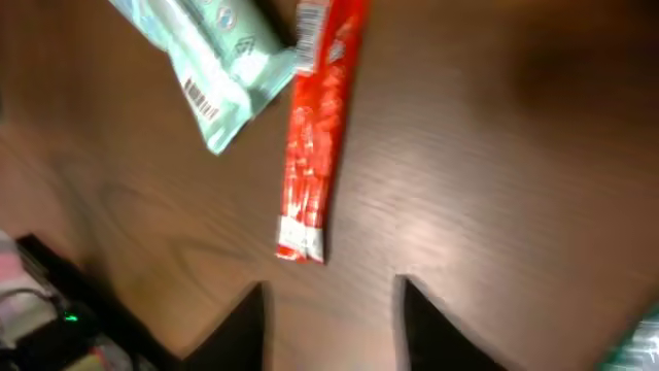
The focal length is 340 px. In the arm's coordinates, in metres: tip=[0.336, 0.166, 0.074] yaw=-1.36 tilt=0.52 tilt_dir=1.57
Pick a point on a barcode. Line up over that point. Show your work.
Barcode: at (204, 107)
Where the gripper would land: (413, 205)
Gap right in the picture ≈ -0.117 m
Gap up in the picture ≈ 0.045 m
Picture right, in the arm's axes = (cos(yaw), sin(yaw)) = (cos(-1.36), sin(-1.36)) = (0.209, -0.978)
Picture up, in the arm's axes = (-sin(yaw), cos(yaw)) = (0.978, 0.209)
Move = gap right × picture right + gap up × picture up = -0.117 × (0.209, -0.978) + 0.045 × (0.978, 0.209) = (0.020, 0.124) m
Goal = tip + move = (0.336, 0.166) + (0.020, 0.124) = (0.356, 0.290) m
Distance to move = √(0.020² + 0.124²) = 0.126 m
Already lined up (within 0.02 m)? 0.126 ≥ 0.02, so no
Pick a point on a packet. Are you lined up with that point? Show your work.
Packet: at (232, 61)
Where the gripper would land: (413, 205)
Gap right in the picture ≈ -0.092 m
Gap up in the picture ≈ 0.069 m
Picture right, in the arm's axes = (cos(yaw), sin(yaw)) = (cos(-1.36), sin(-1.36)) = (0.209, -0.978)
Picture up, in the arm's axes = (-sin(yaw), cos(yaw)) = (0.978, 0.209)
Move = gap right × picture right + gap up × picture up = -0.092 × (0.209, -0.978) + 0.069 × (0.978, 0.209) = (0.048, 0.104) m
Goal = tip + move = (0.336, 0.166) + (0.048, 0.104) = (0.384, 0.270) m
Distance to move = √(0.048² + 0.104²) = 0.115 m
Lined up (within 0.02 m)? 0.115 ≥ 0.02, so no
